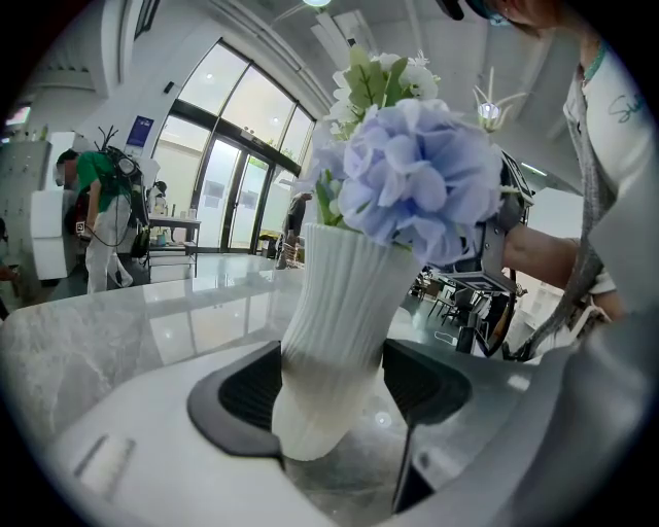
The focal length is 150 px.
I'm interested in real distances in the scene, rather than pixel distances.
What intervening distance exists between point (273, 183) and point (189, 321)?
161.49 inches

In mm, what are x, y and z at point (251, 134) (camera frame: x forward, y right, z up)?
(2514, -1679, 2785)

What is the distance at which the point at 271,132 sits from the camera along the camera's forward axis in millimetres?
2890

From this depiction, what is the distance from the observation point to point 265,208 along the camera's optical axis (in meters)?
3.60

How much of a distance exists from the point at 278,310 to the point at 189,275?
227.0cm

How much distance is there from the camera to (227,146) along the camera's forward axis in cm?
229.9

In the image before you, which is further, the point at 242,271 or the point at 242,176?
the point at 242,176

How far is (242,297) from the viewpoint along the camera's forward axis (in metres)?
0.42

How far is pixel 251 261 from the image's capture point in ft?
10.25

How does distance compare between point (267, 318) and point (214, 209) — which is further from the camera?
point (214, 209)

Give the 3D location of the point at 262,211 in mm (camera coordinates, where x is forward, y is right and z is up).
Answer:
(3543, -1695, 1322)

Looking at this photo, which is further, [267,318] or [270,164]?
[270,164]

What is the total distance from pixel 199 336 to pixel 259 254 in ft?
13.09

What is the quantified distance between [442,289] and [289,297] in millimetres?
4994

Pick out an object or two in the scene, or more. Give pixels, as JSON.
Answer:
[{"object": "vase", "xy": [340, 329]}]

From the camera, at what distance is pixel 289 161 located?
3609 mm

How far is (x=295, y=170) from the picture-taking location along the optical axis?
152.28 inches

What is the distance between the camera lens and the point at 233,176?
8.754ft
